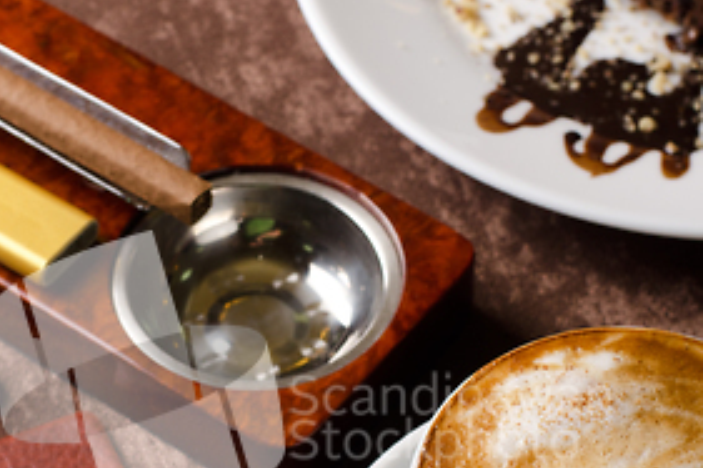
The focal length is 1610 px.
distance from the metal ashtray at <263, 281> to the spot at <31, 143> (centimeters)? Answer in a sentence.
From the metal ashtray at <263, 281> to the spot at <31, 143> it is 8.3cm.

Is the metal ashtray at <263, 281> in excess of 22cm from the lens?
Yes

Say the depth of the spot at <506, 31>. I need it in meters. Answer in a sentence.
The camera sees the spot at <506, 31> at a depth of 0.554m.

